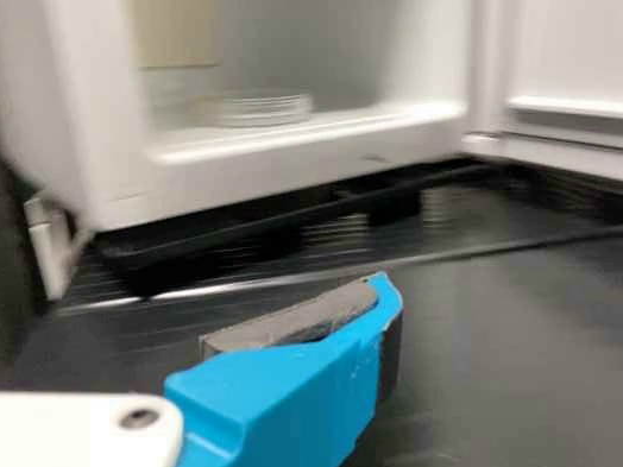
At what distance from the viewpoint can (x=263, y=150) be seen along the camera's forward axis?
331mm

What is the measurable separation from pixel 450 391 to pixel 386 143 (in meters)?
0.23

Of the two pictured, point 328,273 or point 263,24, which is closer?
point 328,273

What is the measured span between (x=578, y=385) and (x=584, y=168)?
20.1cm

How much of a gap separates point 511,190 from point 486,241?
12.6 centimetres

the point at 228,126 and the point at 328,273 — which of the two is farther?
the point at 228,126

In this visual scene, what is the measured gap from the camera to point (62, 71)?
259 mm

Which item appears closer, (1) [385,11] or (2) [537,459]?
(2) [537,459]

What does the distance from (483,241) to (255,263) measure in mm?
146

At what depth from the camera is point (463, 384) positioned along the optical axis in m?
0.20

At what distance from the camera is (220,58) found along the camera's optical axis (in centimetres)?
59.6

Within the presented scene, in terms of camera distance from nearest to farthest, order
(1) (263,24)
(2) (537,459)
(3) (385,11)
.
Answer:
(2) (537,459), (3) (385,11), (1) (263,24)

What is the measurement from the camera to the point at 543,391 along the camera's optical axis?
0.19m

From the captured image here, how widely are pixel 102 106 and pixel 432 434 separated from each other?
21.4 cm

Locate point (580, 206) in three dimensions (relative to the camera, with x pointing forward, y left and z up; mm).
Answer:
(398, -200, 20)

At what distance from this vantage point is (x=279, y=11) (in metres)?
0.62

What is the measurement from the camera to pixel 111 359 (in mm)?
241

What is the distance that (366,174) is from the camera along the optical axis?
1.289ft

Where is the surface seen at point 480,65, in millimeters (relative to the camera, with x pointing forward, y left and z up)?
(416, -132, 131)

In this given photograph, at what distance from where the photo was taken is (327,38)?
1.833 feet

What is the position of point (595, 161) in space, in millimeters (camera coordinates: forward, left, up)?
(343, -182, 47)

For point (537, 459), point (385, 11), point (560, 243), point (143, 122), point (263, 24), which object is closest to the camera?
point (537, 459)

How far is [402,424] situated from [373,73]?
15.41 inches
